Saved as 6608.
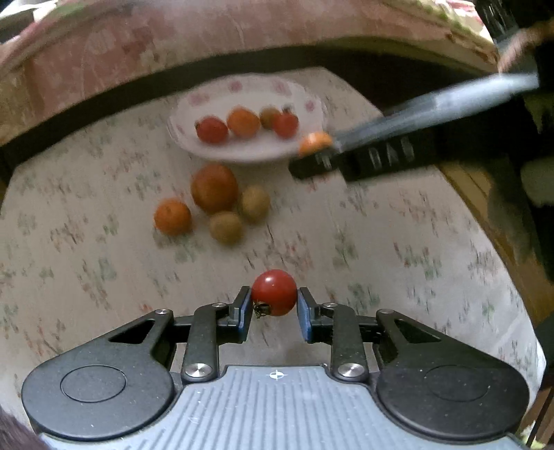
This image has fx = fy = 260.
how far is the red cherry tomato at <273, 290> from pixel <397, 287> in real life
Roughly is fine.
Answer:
0.12 meters
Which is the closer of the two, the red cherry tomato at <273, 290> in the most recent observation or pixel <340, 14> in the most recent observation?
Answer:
the red cherry tomato at <273, 290> in the most recent observation
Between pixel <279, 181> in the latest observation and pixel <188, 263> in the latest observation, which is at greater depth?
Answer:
pixel <279, 181> in the latest observation
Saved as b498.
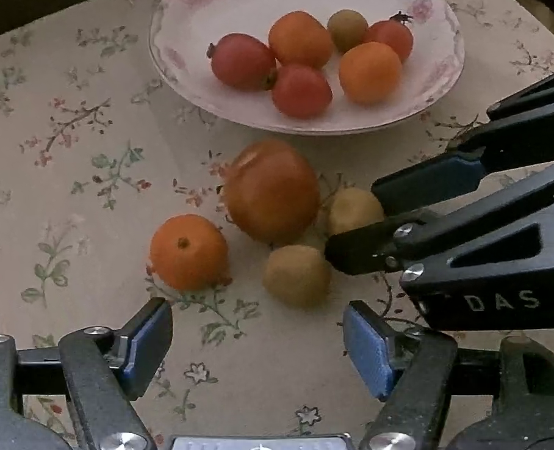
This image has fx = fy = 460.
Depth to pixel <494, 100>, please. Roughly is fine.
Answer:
0.26 meters
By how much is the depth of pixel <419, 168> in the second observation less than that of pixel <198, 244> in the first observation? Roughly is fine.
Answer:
0.03 meters
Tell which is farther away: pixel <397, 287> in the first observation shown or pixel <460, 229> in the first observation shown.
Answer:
pixel <460, 229> in the first observation shown
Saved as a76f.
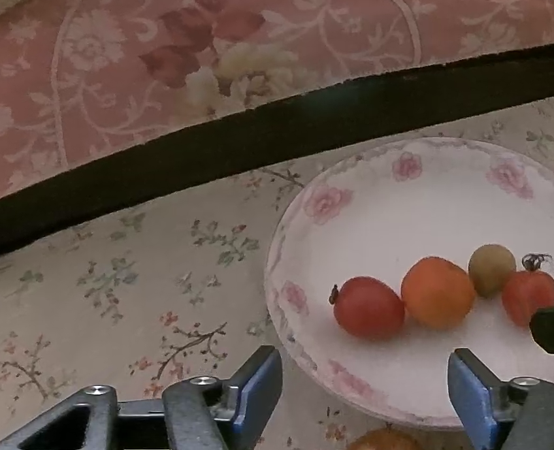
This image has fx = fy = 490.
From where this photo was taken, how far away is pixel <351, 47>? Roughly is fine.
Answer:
0.30 meters
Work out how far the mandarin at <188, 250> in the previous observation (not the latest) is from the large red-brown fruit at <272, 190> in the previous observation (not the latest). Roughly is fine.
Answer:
0.04 meters
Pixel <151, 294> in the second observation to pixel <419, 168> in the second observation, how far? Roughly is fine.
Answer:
0.13 meters
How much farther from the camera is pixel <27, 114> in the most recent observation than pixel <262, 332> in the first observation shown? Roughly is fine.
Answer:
0.12 meters
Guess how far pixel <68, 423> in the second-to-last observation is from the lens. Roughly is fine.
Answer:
0.16 meters
